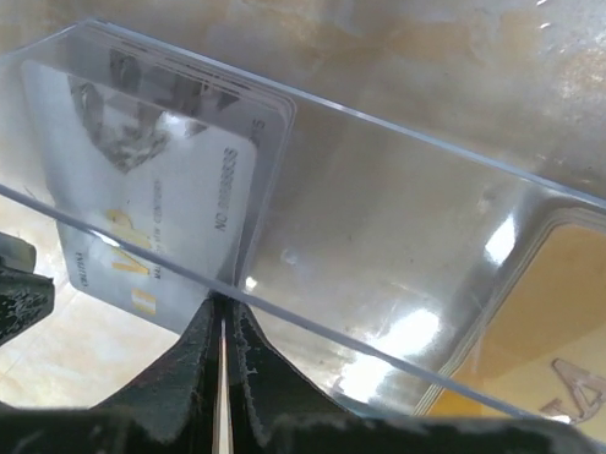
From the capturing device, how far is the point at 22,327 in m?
0.132

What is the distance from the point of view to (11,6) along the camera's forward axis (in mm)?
123

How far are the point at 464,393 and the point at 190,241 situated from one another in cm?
8.8

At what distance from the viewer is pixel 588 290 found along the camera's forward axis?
0.441 ft

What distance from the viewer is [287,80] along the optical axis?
11.9cm

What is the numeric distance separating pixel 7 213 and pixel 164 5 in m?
0.098

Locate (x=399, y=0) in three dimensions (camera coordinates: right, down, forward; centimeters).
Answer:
(1.8, -4.4, 10.5)

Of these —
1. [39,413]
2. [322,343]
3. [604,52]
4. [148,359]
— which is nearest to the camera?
[39,413]

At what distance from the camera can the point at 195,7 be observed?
114mm

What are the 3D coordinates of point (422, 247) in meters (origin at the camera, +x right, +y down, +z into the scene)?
(0.030, 0.005, 0.138)

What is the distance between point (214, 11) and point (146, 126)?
0.096 feet

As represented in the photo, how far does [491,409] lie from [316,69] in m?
0.107

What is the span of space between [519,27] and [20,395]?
263 millimetres

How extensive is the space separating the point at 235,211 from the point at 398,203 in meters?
0.040

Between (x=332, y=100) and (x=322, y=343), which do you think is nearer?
(x=332, y=100)

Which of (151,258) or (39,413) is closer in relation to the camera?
(39,413)

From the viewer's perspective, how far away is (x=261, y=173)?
0.125 m

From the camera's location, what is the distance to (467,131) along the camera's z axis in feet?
0.386

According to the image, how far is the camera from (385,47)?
0.111 m

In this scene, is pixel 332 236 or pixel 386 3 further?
pixel 332 236

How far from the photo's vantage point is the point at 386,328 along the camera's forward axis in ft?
0.519

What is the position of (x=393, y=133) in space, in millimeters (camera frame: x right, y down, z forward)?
(20, -21, 122)

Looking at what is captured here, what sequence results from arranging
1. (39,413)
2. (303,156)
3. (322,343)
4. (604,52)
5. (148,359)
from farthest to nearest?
(148,359) > (322,343) > (303,156) > (604,52) > (39,413)
